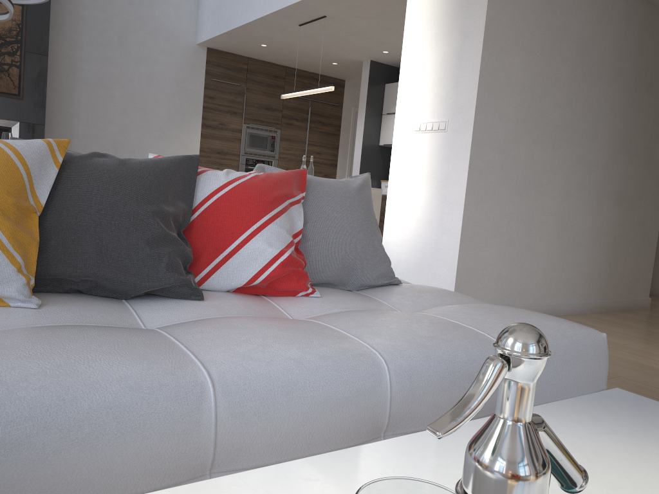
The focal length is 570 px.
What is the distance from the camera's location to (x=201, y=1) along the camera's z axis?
23.7 feet

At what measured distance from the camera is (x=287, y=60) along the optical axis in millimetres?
7732

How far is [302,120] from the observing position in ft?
27.5

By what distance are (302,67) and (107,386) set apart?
7.67 meters

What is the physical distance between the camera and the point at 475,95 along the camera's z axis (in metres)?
3.55

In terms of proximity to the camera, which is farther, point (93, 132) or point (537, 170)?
point (93, 132)

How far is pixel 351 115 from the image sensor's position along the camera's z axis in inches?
349

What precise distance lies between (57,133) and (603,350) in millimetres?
6440

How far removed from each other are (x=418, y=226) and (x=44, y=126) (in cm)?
450

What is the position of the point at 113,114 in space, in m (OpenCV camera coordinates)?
(-2.60, -1.59, 6.88)

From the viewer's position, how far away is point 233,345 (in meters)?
1.18

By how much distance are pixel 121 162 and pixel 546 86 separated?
3220 mm

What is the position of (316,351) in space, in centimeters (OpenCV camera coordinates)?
(-3, 22, 121)

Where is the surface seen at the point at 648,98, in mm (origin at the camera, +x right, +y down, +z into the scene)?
(2618, -1218, 4686)

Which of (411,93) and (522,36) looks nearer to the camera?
(522,36)

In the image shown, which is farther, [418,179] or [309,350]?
[418,179]

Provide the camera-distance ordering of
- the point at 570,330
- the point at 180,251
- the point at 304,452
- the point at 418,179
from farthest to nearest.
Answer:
the point at 418,179 → the point at 570,330 → the point at 180,251 → the point at 304,452

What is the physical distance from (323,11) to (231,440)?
5.21 metres

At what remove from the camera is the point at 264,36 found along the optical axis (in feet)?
21.8

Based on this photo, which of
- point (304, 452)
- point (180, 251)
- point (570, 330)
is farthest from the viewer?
point (570, 330)

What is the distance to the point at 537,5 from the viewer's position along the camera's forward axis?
148 inches

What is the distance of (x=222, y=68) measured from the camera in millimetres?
7581

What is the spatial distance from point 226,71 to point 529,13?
4.81 m
